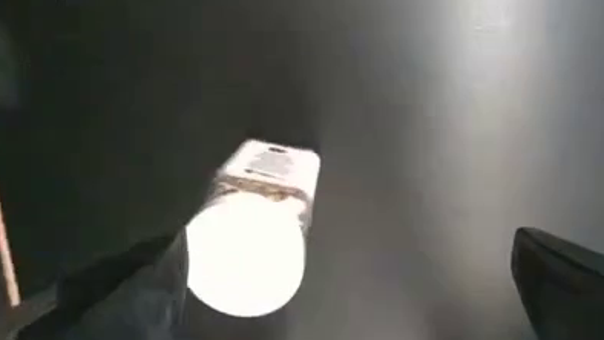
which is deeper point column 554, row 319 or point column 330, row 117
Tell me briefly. That's point column 330, row 117.
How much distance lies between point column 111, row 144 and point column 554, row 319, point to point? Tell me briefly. Roughly 10.4 inches in a straight line.
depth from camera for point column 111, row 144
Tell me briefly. I'd estimate 11.7 inches.
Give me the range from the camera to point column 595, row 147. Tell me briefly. Point column 595, row 147 sits about 10.6 inches away.
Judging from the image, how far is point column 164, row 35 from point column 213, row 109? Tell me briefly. I'd say 1.9 inches.
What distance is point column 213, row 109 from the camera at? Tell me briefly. 11.2 inches.
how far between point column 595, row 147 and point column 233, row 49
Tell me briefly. The distance is about 8.0 inches.
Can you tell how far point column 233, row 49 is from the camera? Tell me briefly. Estimated at 10.8 inches.
